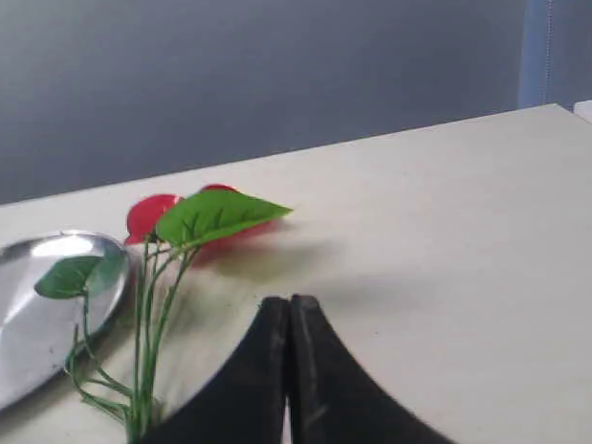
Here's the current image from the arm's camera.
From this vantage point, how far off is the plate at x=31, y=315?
46.5cm
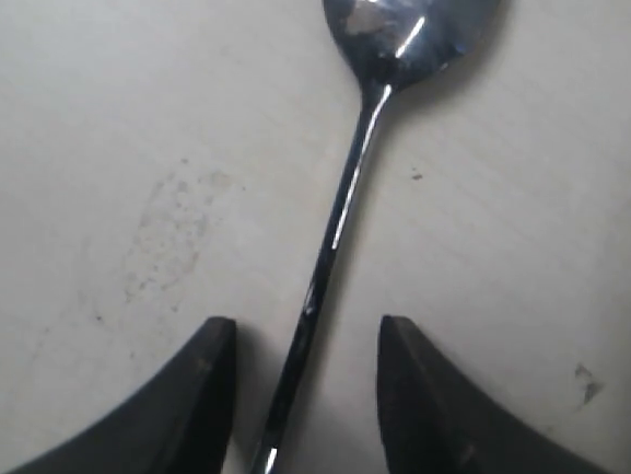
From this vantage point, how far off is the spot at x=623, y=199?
12.1cm
